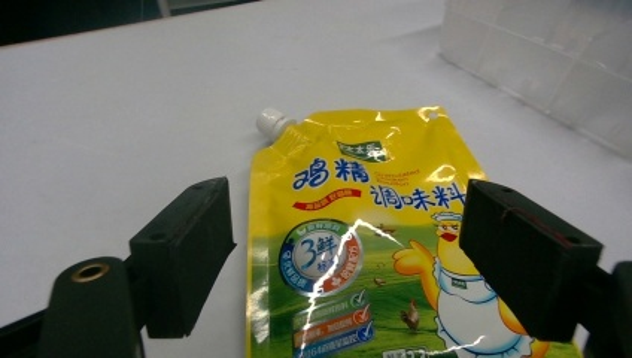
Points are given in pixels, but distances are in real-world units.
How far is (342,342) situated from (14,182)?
23.1cm

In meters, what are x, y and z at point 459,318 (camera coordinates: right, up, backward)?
(0.063, -0.061, -0.142)

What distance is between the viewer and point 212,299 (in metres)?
0.163

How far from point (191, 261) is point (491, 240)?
0.252 ft

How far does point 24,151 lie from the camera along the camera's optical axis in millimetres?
229

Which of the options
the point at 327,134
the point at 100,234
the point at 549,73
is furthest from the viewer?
the point at 549,73

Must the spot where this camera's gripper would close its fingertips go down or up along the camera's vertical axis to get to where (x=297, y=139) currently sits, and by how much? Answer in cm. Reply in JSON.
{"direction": "up", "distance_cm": 3.4}

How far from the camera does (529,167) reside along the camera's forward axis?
235 millimetres

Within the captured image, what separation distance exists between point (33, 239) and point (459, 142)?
271 mm

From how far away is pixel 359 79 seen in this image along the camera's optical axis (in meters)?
0.308

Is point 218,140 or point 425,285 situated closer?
point 425,285

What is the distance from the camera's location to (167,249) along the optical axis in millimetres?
61

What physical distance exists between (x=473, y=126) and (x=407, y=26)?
0.196m

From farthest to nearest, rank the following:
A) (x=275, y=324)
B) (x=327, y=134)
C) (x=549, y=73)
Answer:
1. (x=549, y=73)
2. (x=327, y=134)
3. (x=275, y=324)

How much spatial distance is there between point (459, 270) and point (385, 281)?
0.123 feet

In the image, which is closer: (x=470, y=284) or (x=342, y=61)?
(x=470, y=284)

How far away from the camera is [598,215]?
8.16 inches

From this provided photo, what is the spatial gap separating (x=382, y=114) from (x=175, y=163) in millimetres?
157

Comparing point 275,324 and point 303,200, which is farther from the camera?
point 303,200

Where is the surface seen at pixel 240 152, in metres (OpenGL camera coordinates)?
(-0.055, 0.019, -0.236)

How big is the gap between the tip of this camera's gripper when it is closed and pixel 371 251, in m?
0.056

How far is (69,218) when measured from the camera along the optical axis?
0.193 metres

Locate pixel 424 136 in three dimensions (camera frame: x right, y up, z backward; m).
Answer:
(0.077, 0.031, -0.230)

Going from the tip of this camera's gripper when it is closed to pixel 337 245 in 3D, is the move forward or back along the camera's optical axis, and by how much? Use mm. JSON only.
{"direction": "forward", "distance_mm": 48}

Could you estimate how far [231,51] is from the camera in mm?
340

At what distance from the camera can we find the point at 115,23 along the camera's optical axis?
141.8 centimetres

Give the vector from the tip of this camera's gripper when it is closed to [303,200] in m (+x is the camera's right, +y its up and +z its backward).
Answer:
(-0.017, -0.005, -0.072)
